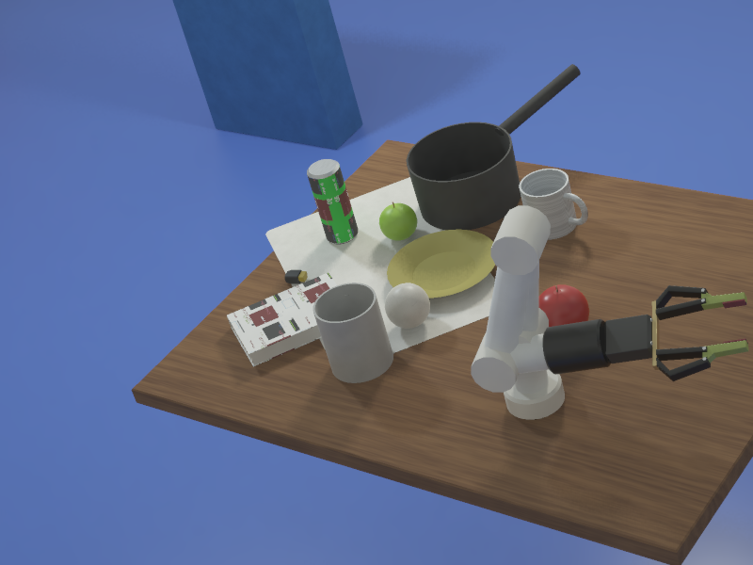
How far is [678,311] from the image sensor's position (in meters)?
2.20

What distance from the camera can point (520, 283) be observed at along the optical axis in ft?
7.19

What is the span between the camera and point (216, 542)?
10.628 feet

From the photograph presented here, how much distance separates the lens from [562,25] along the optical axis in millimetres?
4532

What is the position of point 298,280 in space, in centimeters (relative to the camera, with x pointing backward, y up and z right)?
(-270.4, 0.4, -12.1)

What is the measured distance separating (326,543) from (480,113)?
1.46 meters

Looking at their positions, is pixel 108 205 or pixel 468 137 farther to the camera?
pixel 108 205

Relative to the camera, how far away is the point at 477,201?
105.85 inches

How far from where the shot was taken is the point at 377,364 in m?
2.47

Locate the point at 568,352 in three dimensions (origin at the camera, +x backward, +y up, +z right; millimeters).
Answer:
(-2210, -89, 245)

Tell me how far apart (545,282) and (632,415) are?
34.1cm

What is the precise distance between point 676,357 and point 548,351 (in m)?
0.16

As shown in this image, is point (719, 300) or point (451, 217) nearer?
point (719, 300)

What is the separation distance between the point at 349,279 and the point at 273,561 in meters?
0.72

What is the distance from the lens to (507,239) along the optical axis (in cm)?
214.7

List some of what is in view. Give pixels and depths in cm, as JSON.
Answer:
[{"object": "can", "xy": [332, 201], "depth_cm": 271.8}, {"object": "plug", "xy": [296, 276], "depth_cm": 270.1}]

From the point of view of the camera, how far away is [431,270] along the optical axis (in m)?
2.65
